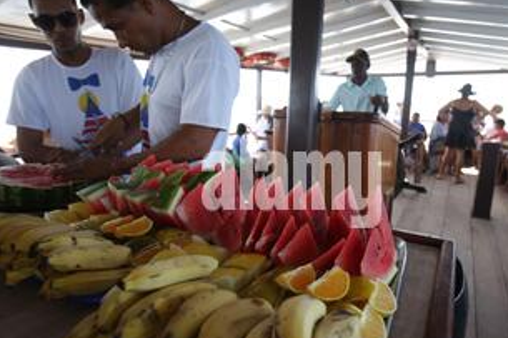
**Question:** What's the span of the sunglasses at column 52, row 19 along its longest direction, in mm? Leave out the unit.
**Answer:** 125

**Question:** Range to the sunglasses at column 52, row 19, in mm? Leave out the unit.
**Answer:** 1206

